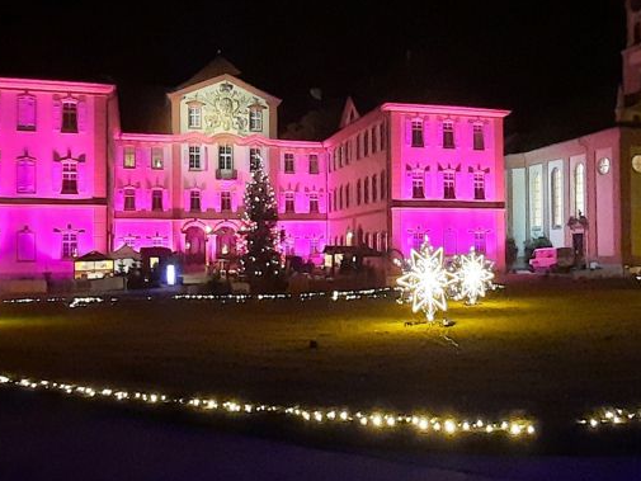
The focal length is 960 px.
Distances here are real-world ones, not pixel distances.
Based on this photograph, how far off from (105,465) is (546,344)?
9.33 m

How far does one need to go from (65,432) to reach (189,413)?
4.66 feet

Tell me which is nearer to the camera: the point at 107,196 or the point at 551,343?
the point at 551,343

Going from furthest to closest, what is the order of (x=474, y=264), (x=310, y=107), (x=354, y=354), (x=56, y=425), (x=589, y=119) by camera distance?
(x=310, y=107) → (x=589, y=119) → (x=474, y=264) → (x=354, y=354) → (x=56, y=425)

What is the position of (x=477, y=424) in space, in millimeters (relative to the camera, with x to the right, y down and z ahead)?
(1620, 1890, 9837)

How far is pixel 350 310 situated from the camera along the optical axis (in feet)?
88.8

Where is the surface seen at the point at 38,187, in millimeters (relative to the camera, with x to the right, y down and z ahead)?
(-14449, -2784, 51213)

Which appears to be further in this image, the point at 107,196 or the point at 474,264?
the point at 107,196

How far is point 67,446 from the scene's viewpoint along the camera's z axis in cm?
957

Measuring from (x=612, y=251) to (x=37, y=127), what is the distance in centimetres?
3177

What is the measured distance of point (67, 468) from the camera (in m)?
8.61

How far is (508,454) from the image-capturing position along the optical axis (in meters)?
8.59

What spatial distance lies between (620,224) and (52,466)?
47814 millimetres

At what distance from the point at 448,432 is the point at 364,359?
5.35 metres

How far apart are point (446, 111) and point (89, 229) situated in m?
20.7

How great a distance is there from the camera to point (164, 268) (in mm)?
47033

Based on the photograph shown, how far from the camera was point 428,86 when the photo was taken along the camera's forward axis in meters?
55.2

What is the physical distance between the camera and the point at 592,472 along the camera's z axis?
308 inches

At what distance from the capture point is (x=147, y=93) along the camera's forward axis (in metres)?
62.0

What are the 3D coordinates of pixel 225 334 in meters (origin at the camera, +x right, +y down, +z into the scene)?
(-1.93, 1.93, 20.16)

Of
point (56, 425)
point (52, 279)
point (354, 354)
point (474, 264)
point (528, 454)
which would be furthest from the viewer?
point (52, 279)

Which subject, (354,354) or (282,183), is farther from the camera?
(282,183)

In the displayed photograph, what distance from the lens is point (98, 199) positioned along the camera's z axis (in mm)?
51967
